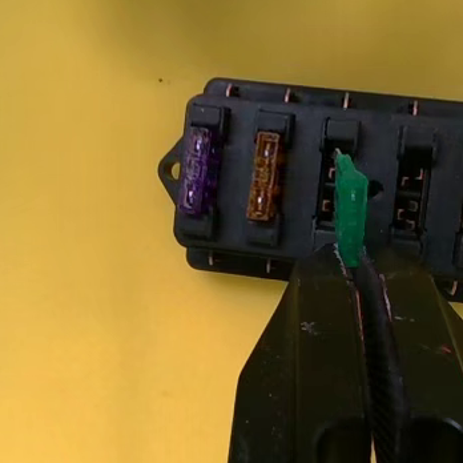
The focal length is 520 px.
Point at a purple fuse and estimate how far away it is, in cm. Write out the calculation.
Position in the image: (198, 188)
Opposite edges: (194, 216), (205, 128)
Span in pixels = √((205 - 194)² + (216 - 128)²) = 89 px
Actual span ≈ 2.0 cm
Depth = focal length · actual span / span in pixels = 520 · 2.0 / 89 = 11.7 cm
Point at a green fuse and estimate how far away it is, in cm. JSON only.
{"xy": [351, 185], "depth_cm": 10.1}
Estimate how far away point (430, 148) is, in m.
0.111
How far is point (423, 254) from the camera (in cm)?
11.3
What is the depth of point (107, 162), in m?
0.141
